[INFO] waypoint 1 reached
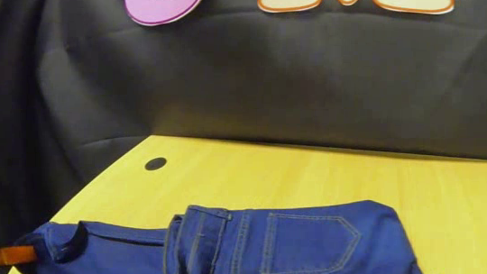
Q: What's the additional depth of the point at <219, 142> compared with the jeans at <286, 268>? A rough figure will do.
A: 44 centimeters more distance.
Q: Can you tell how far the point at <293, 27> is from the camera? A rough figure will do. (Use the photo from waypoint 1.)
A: 57 centimeters or so.
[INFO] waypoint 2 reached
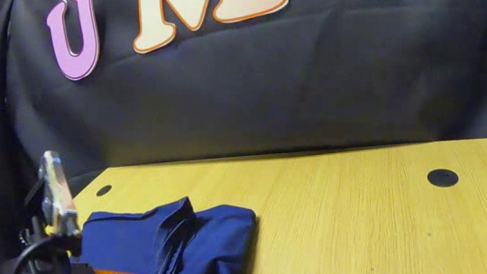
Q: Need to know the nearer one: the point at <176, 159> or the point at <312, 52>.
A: Looks like the point at <312, 52>.
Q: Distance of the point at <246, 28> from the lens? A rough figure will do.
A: Maybe 61 centimeters.
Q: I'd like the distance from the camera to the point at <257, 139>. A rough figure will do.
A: The depth is 73 centimeters.
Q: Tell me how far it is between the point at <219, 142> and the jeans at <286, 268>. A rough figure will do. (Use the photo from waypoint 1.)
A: Around 48 centimeters, point to point.
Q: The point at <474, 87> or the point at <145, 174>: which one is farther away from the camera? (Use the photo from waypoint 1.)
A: The point at <145, 174> sits farther back.
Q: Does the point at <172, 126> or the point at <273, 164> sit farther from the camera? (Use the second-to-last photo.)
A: That's the point at <172, 126>.
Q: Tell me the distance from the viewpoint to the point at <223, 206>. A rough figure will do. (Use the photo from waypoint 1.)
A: Roughly 50 centimeters from the viewpoint.
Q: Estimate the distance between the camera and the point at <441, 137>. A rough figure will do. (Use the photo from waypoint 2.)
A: It's roughly 58 centimeters from the lens.
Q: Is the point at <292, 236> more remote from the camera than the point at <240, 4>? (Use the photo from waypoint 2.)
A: no
